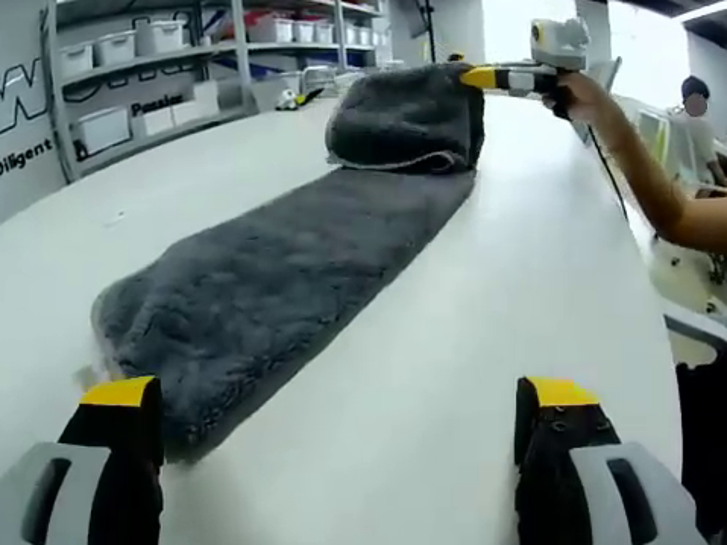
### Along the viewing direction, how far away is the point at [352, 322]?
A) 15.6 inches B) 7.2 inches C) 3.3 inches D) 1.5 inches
B

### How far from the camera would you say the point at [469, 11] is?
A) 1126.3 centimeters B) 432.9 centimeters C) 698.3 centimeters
B

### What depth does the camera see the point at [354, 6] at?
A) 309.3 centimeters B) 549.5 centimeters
A

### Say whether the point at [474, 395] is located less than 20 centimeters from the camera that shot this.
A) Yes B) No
A

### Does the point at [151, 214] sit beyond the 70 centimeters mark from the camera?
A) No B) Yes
A

